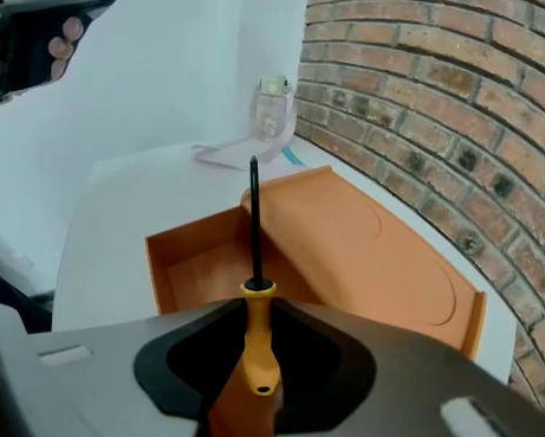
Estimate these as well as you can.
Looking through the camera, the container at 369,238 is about 15.9 cm away.
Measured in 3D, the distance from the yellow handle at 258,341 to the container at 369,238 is 13.1 cm.
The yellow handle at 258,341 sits 10.0 cm from the camera.
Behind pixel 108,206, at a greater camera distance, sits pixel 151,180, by 6.5 cm.
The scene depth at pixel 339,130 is 43.5 cm.
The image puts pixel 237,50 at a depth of 36.1 cm.
